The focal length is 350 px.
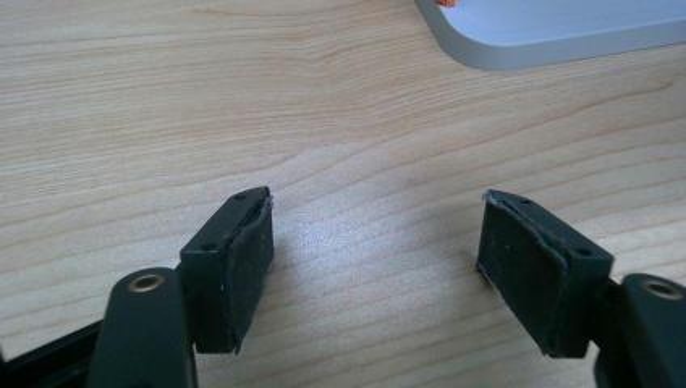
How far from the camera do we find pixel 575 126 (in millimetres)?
134

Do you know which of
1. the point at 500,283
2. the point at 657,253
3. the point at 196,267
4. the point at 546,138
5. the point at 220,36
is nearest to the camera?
the point at 196,267

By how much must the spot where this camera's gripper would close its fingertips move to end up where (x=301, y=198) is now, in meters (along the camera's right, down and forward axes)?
(-0.024, -0.006, 0.005)

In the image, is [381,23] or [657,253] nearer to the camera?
[657,253]

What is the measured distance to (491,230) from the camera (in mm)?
87

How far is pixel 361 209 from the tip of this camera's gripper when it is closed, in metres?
0.005

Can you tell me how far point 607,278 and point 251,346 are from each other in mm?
84

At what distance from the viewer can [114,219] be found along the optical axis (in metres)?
0.114

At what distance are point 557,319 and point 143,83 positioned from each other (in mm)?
162

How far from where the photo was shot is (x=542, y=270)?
69 mm

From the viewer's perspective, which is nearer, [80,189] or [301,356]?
[301,356]

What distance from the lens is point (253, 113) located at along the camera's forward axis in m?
0.136

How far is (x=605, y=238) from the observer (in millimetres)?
111

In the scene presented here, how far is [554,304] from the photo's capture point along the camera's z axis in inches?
2.62

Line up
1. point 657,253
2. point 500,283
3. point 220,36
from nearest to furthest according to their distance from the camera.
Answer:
point 500,283, point 657,253, point 220,36

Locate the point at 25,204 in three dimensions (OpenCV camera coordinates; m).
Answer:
(-0.106, 0.003, 0.116)

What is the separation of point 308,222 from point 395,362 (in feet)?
0.159

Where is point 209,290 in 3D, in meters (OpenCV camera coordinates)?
(-0.025, 0.018, 0.066)

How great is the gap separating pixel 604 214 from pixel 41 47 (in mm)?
235

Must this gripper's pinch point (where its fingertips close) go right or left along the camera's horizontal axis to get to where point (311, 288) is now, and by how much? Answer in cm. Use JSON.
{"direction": "left", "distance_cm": 1.9}

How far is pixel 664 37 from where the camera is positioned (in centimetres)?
15.4

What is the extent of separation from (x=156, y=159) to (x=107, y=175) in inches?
0.66

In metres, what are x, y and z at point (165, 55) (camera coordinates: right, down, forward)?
(-0.077, -0.061, 0.152)

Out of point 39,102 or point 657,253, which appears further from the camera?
point 39,102

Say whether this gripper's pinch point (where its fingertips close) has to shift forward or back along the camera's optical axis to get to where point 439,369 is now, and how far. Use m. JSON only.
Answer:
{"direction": "back", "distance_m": 0.021}

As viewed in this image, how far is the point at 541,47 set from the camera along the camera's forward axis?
145 millimetres
